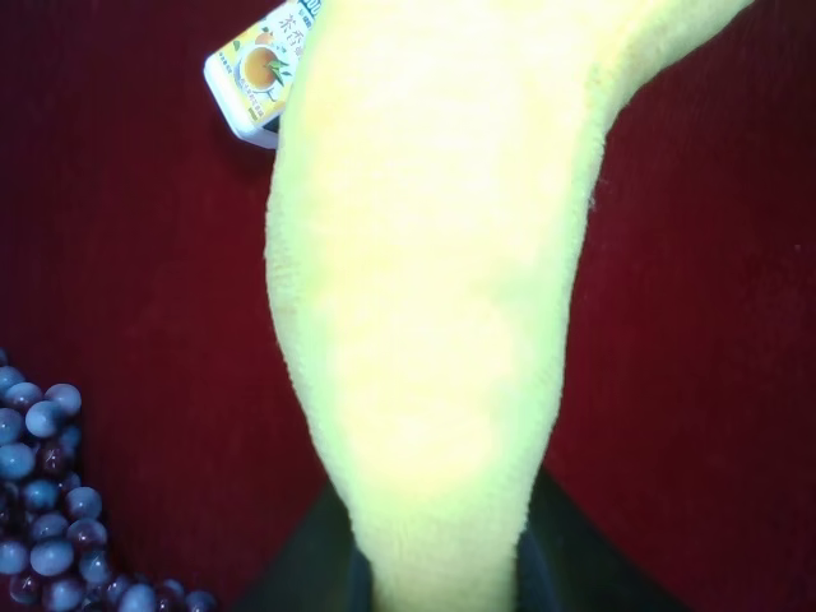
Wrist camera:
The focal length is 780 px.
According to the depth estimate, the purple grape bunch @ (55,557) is 35.3 cm from the camera.
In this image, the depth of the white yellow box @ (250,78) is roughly 34.3 cm.
